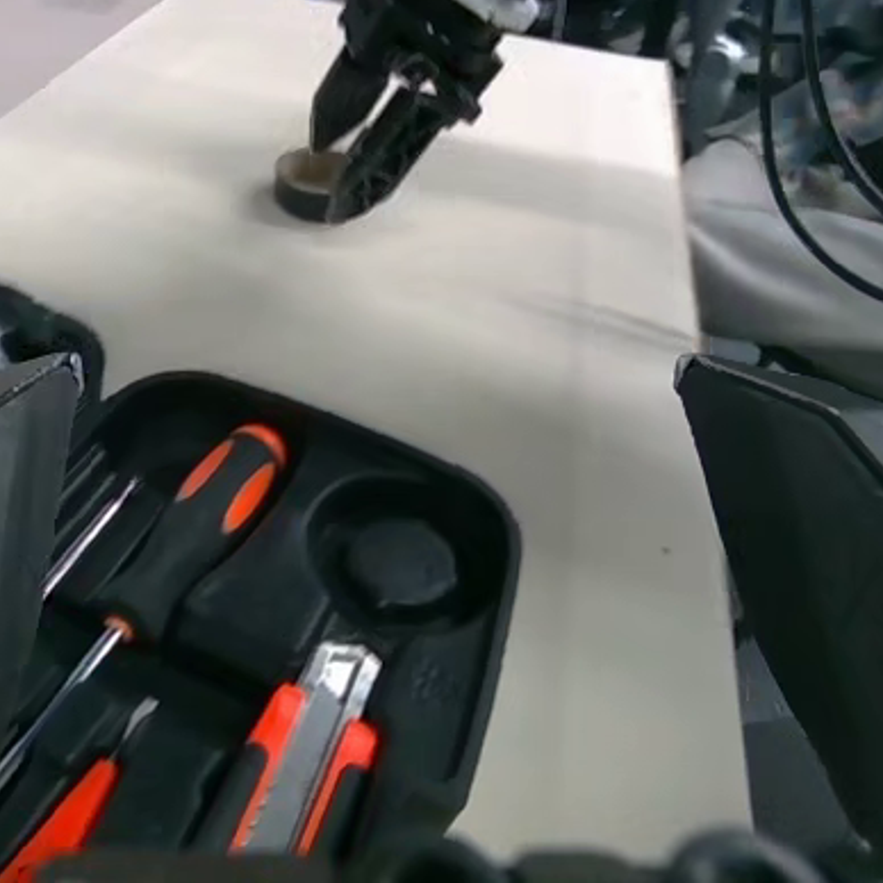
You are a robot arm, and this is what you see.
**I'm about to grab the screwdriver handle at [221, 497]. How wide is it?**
2.1 centimeters

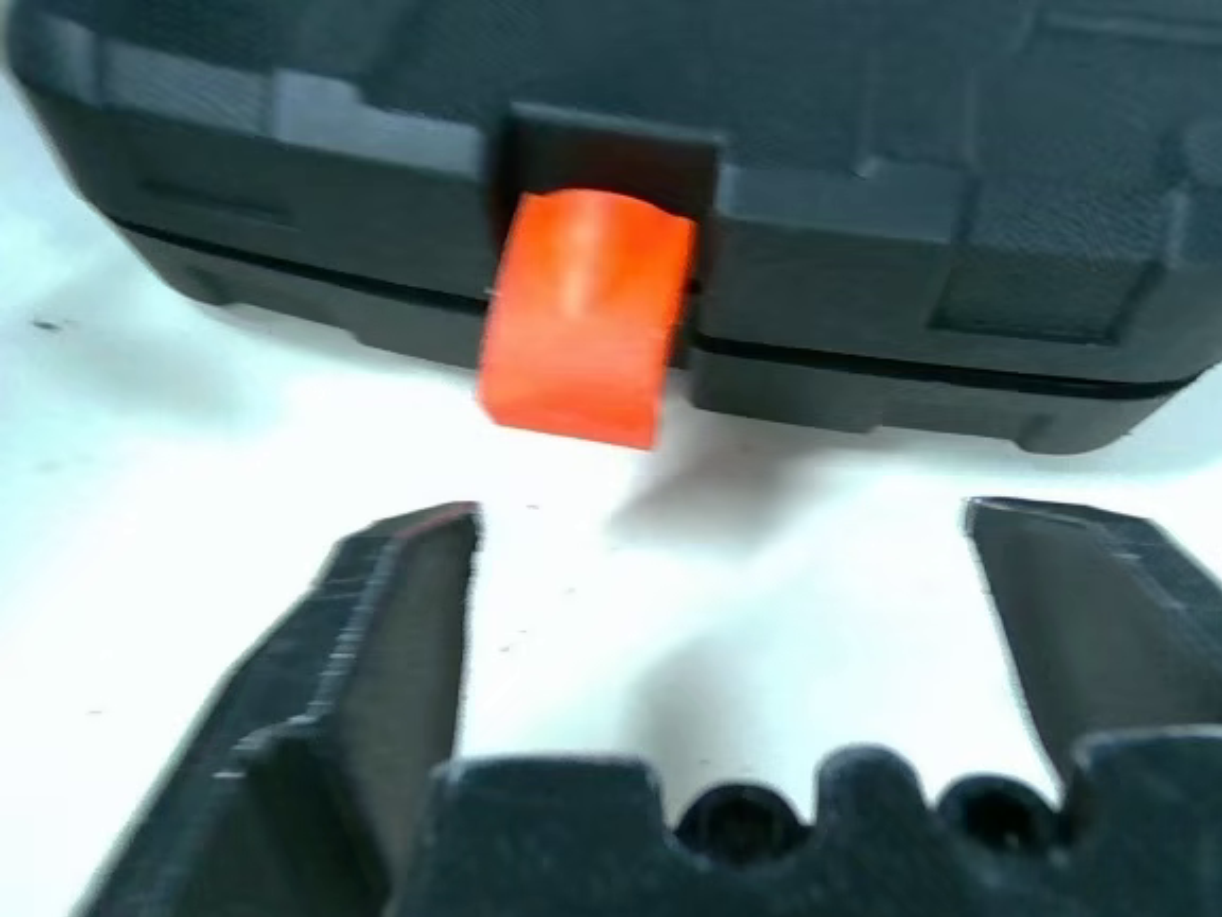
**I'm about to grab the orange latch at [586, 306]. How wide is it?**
2.9 centimeters

